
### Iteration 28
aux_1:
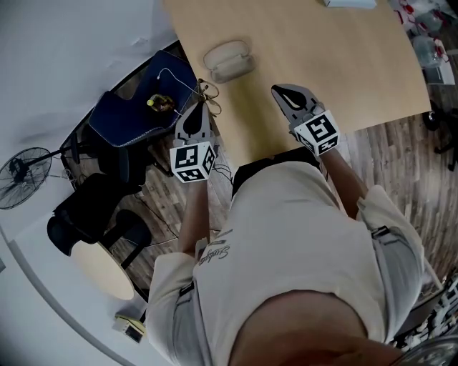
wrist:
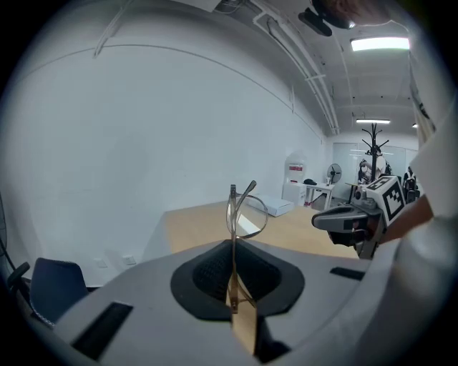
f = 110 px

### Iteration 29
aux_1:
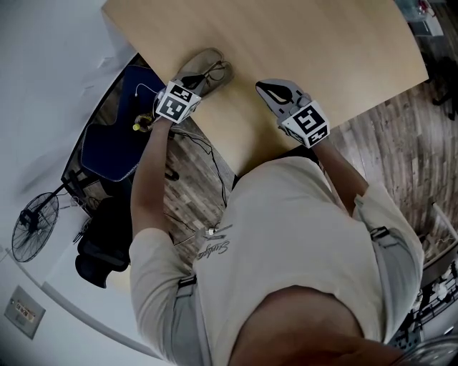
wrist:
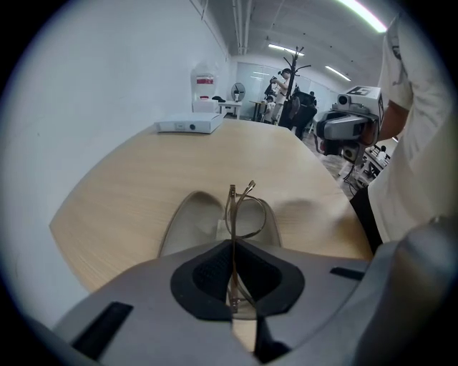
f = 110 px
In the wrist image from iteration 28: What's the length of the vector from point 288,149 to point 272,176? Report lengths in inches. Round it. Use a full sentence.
Measured in 3D, the distance from point 288,149 to point 272,176 is 23 in.
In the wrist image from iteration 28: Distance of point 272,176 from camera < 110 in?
Yep
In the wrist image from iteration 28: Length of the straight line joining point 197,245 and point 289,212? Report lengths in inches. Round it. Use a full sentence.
Point 197,245 and point 289,212 are 26 in apart.
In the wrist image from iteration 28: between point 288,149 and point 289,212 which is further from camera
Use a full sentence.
Between point 288,149 and point 289,212, the one lying at greater depth is point 288,149.
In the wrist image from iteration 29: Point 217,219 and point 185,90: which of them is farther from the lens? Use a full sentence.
When point 217,219 and point 185,90 are compared by camera distance, the farther is point 185,90.
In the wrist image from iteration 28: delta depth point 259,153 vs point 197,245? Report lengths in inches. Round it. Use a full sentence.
The range offset of point 259,153 beyond point 197,245 is 31 in.
